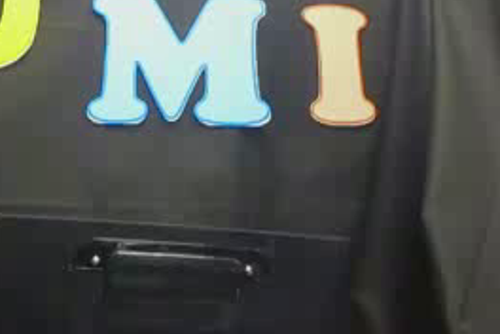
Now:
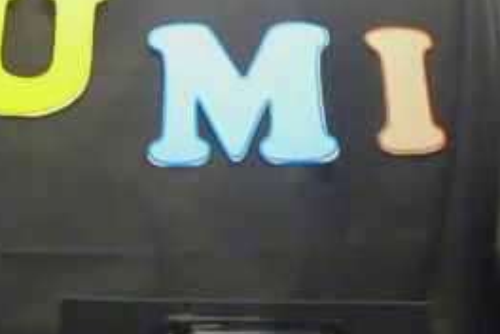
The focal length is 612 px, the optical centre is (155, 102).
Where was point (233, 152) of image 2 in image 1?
[169, 113]
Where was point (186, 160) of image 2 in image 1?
[123, 119]
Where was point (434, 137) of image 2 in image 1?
[365, 110]
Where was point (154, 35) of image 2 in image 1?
[99, 0]
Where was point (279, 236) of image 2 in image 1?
[211, 196]
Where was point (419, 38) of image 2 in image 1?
[354, 16]
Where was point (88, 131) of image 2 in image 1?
[30, 88]
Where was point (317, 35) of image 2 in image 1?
[254, 7]
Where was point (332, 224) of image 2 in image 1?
[263, 188]
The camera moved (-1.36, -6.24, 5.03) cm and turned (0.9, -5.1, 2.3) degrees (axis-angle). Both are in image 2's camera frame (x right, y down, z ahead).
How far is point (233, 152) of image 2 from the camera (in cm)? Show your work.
Same point in image 1: (169, 113)
Lens distortion: too large to triangulate
Depth ~ 110.6 cm
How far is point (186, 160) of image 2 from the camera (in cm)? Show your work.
Same point in image 1: (123, 119)
Lens distortion: too large to triangulate
Depth ~ 109.6 cm
